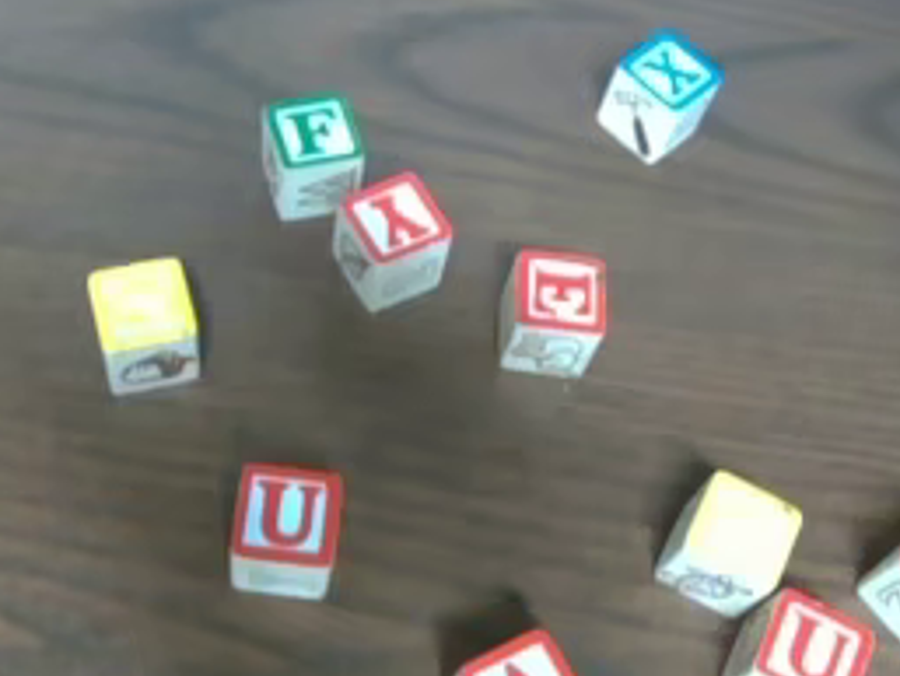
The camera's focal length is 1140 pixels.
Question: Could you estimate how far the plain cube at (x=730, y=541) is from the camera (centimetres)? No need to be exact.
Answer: 35 cm

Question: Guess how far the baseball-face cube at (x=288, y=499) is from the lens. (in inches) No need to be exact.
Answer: 13 in

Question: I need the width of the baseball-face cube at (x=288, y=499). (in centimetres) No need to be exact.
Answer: 3 cm

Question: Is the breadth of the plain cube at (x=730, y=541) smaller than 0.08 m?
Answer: yes

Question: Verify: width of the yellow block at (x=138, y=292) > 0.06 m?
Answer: no

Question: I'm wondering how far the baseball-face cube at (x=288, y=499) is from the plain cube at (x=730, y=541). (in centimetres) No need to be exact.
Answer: 13 cm

